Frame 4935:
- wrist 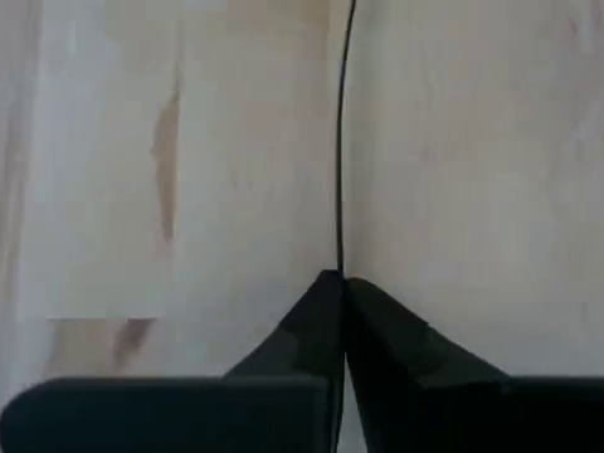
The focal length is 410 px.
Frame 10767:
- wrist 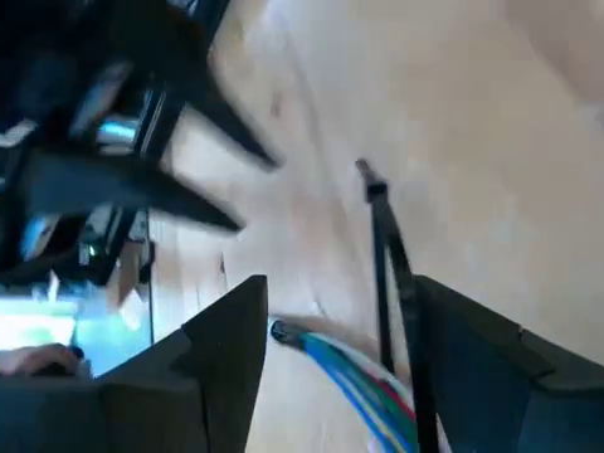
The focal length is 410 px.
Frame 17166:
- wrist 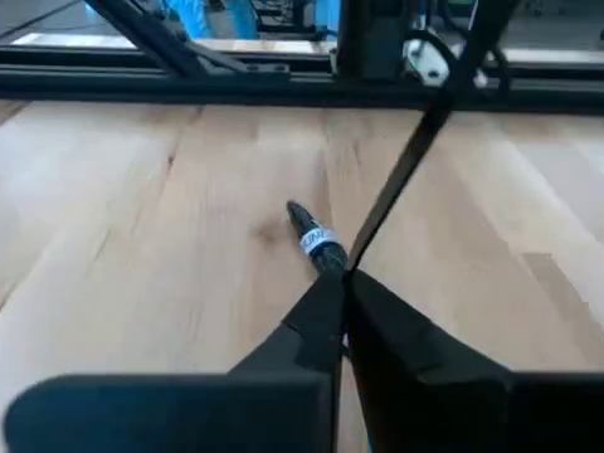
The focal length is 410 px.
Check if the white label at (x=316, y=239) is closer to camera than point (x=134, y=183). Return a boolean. True
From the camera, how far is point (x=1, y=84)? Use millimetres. 317 millimetres
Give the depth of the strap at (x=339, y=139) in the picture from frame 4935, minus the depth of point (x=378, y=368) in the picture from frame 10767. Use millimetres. -50 millimetres
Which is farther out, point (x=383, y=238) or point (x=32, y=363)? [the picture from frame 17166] Point (x=383, y=238)
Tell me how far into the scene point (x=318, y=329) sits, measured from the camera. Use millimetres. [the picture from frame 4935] 73 millimetres
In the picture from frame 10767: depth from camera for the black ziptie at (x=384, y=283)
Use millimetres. 152 millimetres
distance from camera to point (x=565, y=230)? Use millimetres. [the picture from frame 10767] 101 millimetres
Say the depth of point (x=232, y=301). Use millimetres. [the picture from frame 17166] 167 millimetres
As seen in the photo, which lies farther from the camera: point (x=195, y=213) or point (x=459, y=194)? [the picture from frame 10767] Point (x=195, y=213)
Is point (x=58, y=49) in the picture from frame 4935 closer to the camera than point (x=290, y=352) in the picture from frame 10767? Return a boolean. True
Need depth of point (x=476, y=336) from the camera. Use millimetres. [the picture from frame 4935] 86 millimetres
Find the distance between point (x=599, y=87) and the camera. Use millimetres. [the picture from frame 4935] 97 millimetres
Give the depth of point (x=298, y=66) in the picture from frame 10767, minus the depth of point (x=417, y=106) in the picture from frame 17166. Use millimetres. -104 millimetres
